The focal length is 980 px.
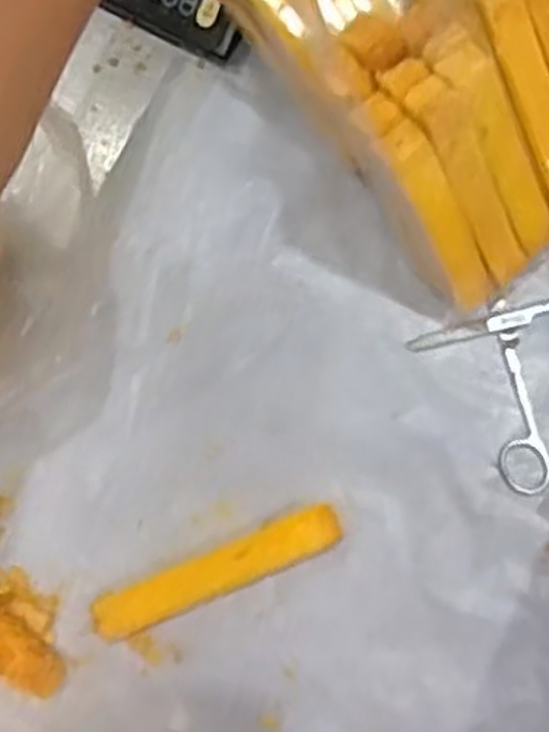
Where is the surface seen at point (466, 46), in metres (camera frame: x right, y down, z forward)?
(0.080, -0.134, 0.396)

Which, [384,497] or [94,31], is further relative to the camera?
[94,31]

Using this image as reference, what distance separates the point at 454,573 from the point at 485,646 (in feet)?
0.119

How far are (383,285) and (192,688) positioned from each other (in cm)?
21.9

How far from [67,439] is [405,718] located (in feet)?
0.714

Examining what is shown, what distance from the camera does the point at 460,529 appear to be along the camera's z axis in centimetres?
49.1

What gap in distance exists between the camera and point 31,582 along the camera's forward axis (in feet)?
1.702

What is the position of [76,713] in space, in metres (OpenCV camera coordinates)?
(-0.095, 0.167, 0.506)

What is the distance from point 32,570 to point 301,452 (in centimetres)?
14.7

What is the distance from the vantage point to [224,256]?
1.737 feet

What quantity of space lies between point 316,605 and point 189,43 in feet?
1.034

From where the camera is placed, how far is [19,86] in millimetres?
319

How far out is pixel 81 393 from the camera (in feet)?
1.734

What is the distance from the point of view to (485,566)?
0.487 metres

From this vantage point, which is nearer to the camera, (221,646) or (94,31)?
(221,646)

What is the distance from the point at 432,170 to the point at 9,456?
0.269 metres

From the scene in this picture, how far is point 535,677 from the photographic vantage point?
18.64 inches

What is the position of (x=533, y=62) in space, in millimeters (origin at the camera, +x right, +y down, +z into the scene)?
(122, -143, 442)

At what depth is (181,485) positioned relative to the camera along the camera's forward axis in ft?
1.688

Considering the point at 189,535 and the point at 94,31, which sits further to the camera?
the point at 94,31

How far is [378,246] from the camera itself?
0.515 meters
